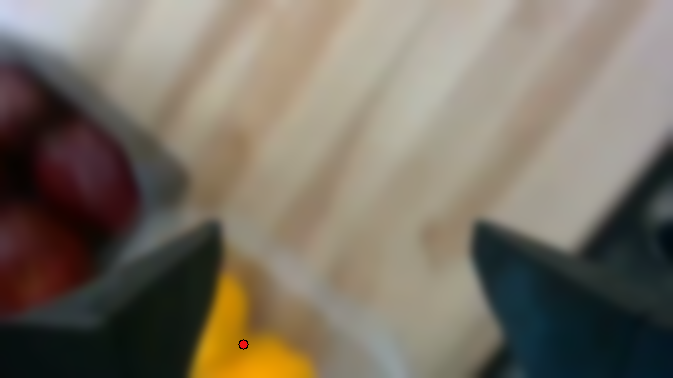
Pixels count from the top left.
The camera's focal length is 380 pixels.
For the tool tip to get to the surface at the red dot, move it 6 cm to the left, 14 cm down and 11 cm forward.
